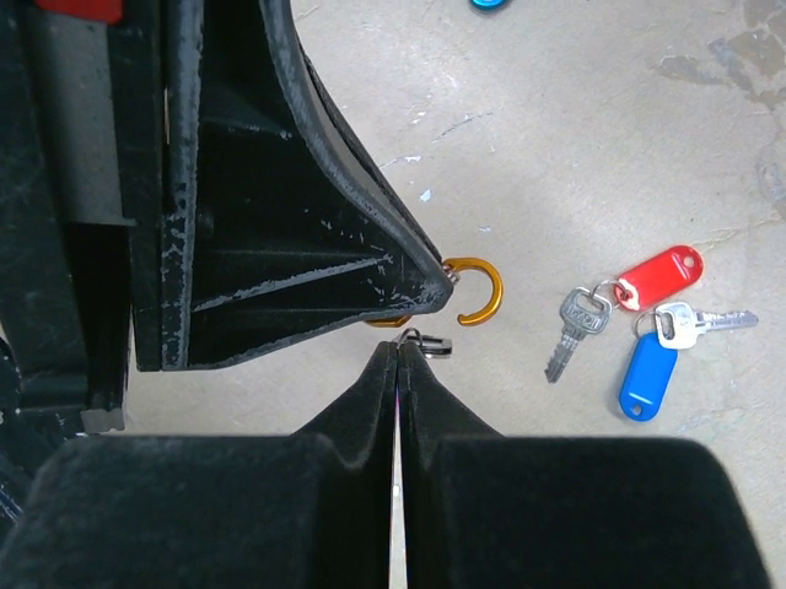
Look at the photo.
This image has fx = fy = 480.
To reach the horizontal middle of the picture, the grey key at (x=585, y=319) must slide left.
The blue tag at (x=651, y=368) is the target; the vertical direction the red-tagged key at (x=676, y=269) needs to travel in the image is down.
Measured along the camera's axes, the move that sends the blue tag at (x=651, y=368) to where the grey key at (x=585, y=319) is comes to 3.2 cm left, 2.5 cm up and 0.7 cm forward.
